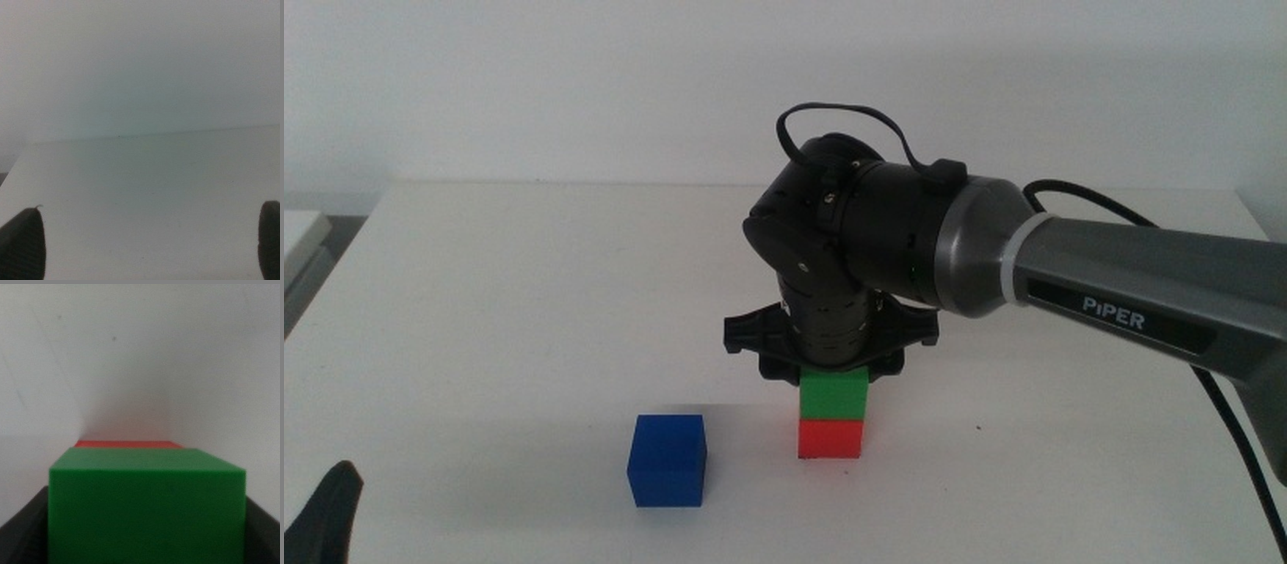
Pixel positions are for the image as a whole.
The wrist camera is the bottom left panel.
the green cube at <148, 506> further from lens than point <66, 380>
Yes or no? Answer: No.
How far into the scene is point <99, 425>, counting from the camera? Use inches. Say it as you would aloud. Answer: Seven inches.
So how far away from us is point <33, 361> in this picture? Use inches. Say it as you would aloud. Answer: Seven inches.
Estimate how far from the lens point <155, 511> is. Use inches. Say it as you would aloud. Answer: Four inches.
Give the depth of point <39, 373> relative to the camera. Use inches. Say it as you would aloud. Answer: Seven inches.
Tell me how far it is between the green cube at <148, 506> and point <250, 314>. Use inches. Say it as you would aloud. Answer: Five inches.
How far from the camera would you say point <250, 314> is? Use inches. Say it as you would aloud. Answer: Seven inches.
